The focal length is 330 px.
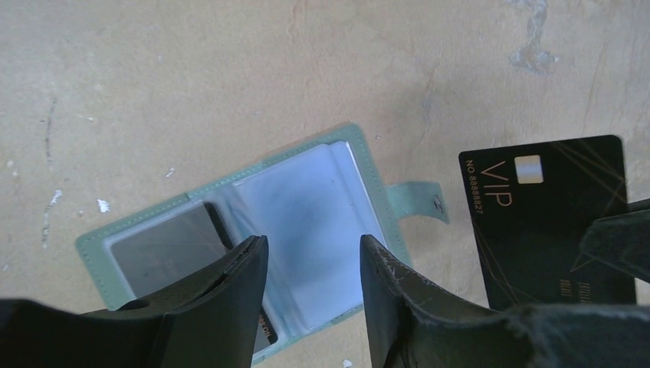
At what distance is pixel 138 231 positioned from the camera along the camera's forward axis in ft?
0.565

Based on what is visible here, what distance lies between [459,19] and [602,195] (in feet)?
0.456

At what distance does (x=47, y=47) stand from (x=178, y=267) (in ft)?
0.412

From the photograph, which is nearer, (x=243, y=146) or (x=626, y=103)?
(x=243, y=146)

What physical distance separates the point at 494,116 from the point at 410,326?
18.9 centimetres

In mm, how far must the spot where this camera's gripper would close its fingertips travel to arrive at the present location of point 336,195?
46

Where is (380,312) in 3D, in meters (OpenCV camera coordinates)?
(0.014, 0.035, 0.092)

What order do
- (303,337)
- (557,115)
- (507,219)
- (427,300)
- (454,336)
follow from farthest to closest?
1. (557,115)
2. (303,337)
3. (507,219)
4. (427,300)
5. (454,336)

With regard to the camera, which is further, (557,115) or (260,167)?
(557,115)

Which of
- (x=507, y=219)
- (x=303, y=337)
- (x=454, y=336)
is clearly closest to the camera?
(x=454, y=336)

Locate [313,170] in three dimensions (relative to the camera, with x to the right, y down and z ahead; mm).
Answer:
(-9, -9, 179)

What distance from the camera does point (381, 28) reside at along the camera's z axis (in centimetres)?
19.1

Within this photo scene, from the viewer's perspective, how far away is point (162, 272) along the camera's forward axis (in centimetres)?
17.4

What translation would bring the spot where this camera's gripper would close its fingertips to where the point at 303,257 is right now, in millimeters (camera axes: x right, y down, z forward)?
(-7, 15, 40)

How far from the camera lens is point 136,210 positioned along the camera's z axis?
0.172 metres

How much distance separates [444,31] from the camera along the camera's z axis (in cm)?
19.9

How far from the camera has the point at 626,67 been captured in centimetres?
22.8

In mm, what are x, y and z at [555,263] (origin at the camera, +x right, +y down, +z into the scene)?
(89, 30, 129)

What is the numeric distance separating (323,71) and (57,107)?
13.7 cm

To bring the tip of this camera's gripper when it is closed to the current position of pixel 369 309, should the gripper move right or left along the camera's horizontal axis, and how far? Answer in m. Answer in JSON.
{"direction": "right", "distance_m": 0.022}

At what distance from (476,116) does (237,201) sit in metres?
0.155

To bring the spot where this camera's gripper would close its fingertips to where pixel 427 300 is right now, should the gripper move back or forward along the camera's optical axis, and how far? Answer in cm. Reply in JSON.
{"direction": "back", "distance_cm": 7.2}

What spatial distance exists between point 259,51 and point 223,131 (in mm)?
48

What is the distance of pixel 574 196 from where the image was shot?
0.117 meters

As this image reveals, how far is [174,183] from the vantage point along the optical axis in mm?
175

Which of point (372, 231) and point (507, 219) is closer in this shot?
point (507, 219)

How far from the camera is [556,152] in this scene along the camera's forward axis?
0.117 m
